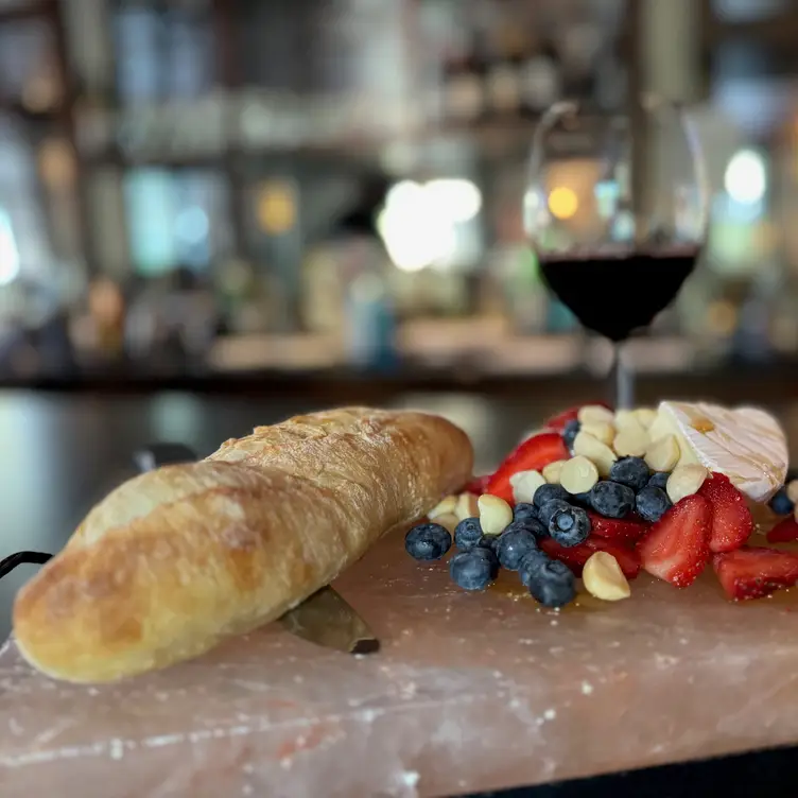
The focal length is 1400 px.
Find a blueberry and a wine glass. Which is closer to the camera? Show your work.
Blueberry: pixel (552, 584), depth ≈ 45.0 cm
Wine glass: pixel (616, 214), depth ≈ 66.1 cm
Depths: 45.0 < 66.1
Answer: blueberry
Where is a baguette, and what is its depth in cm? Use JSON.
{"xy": [232, 539], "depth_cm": 42.8}
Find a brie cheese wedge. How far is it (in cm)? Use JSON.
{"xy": [728, 444], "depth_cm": 50.5}
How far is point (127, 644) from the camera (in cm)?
41.1
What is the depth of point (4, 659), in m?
0.435
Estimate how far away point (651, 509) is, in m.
0.475
